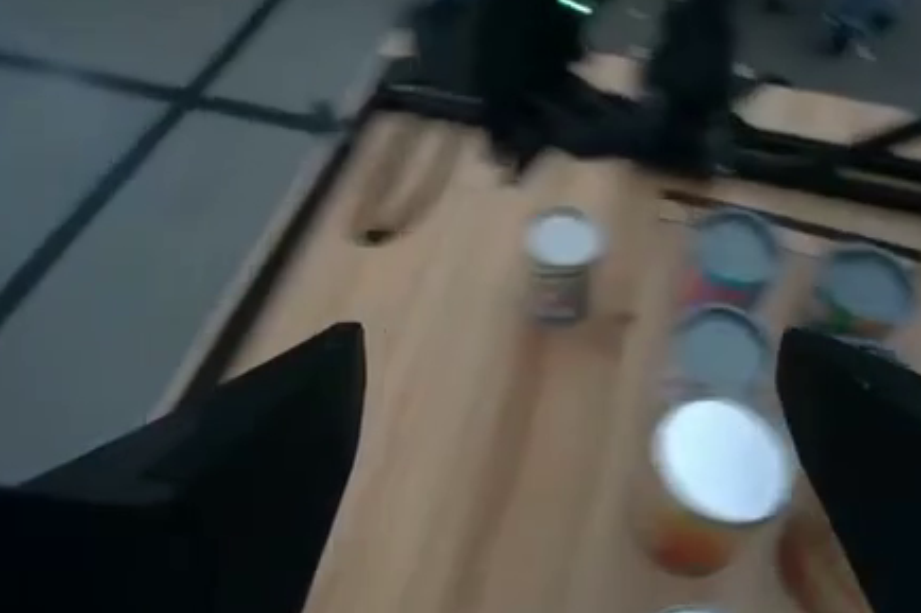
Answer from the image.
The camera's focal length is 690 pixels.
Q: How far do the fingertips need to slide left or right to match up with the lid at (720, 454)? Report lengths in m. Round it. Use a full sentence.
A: Centering the tool tip on the lid at (720, 454) calls for a sideways translation of 0.09 m right.
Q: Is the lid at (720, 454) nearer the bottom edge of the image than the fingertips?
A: Yes.
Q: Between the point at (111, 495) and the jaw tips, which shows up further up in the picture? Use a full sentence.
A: The jaw tips are further up in the picture.
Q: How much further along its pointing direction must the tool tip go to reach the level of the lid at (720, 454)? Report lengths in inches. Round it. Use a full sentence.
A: For the fingertips to be even with the lid at (720, 454), the arm must advance 7 in.
